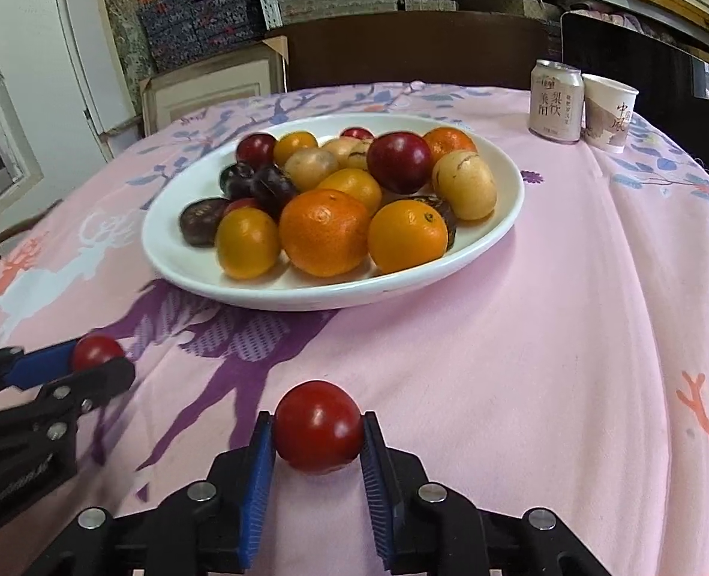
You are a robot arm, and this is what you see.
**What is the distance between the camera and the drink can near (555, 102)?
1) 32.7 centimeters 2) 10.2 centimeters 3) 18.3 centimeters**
1

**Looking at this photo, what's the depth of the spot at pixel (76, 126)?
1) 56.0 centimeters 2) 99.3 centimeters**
2

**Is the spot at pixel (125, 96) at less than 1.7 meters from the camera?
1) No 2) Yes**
2

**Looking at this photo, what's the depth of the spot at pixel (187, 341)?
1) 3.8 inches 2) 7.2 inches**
2

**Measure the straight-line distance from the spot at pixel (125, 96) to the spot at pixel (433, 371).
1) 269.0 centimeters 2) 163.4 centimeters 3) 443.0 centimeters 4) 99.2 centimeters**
2

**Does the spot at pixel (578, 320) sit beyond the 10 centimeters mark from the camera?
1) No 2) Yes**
2

